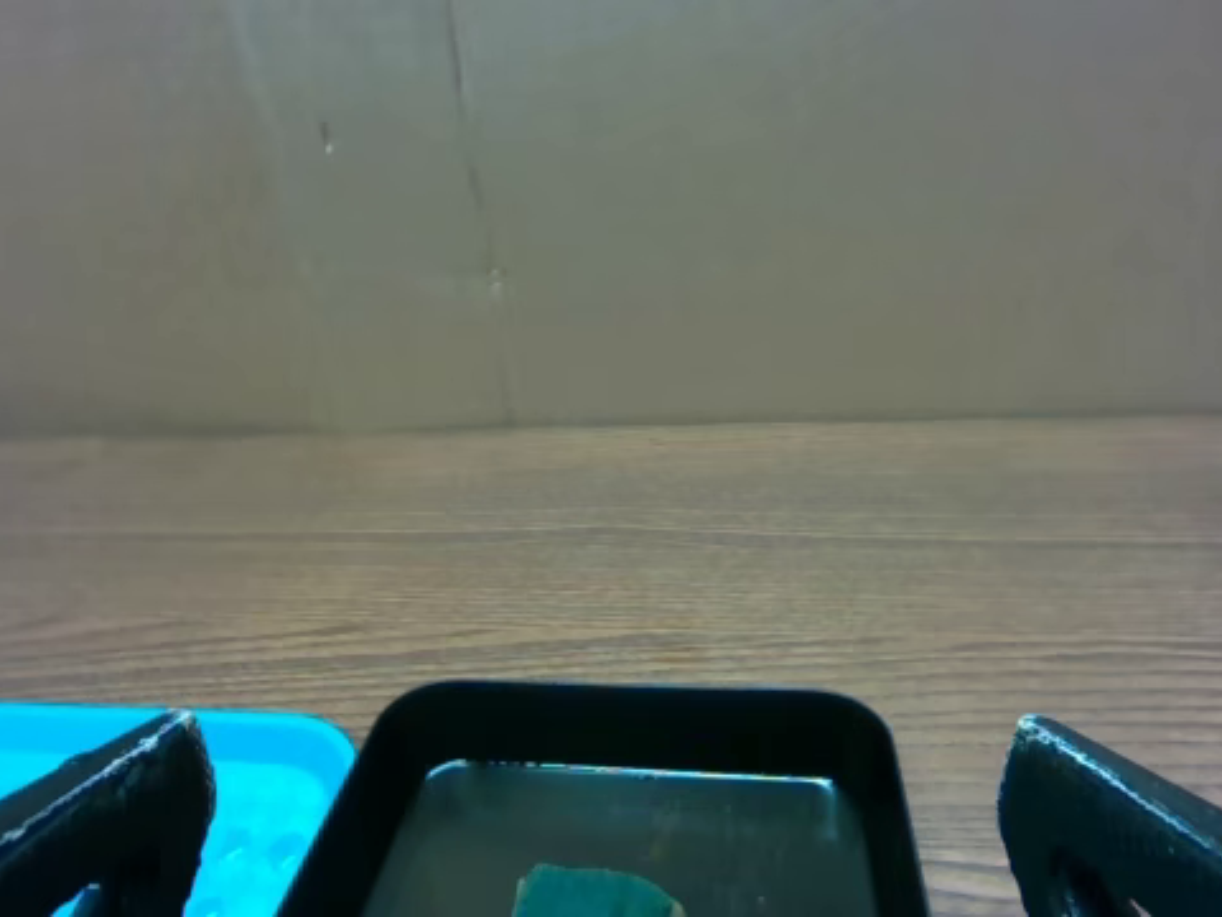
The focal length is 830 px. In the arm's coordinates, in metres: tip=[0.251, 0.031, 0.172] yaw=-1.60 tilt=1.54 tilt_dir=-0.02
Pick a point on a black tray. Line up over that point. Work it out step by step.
Black tray: pixel (714, 790)
Spot straight below the gripper: below the image
Gap right in the image ~ 0.026 m
Gap up in the image ~ 0.159 m
Image right, in the arm's axes = (cos(yaw), sin(yaw)) = (cos(-1.60), sin(-1.60)) = (-0.029, -1.000)
Image up, in the arm's axes = (-sin(yaw), cos(yaw)) = (1.000, -0.029)
Move = gap right * image right + gap up * image up = 0.026 * (-0.029, -1.000) + 0.159 * (1.000, -0.029) = (0.158, -0.031) m
Target = tip + move = (0.251, 0.031) + (0.158, -0.031) = (0.409, 0.000) m
Length of the move = sqrt(0.158**2 + (-0.031)**2) = 0.161 m
Lined up before moving (within 0.02 m)? 0.161 >= 0.02, so no
